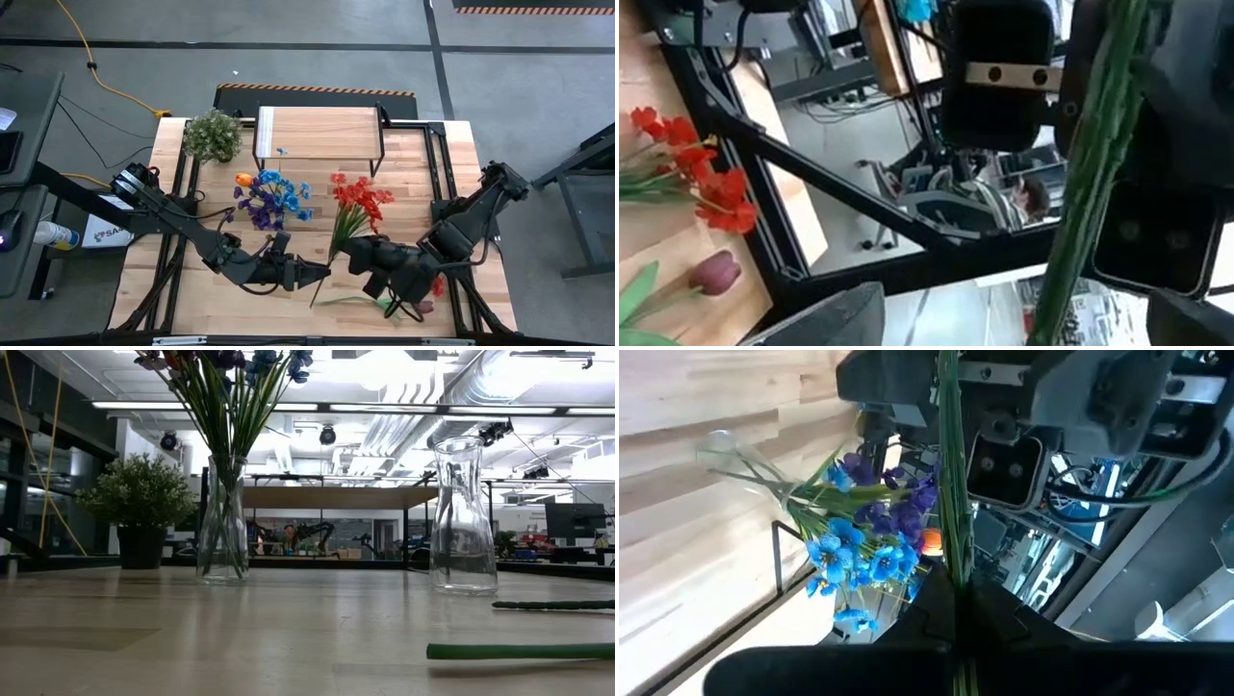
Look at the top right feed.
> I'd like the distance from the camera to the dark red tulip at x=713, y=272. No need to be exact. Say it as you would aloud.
Forty-five centimetres
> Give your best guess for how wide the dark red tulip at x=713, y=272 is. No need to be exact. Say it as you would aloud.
Four centimetres
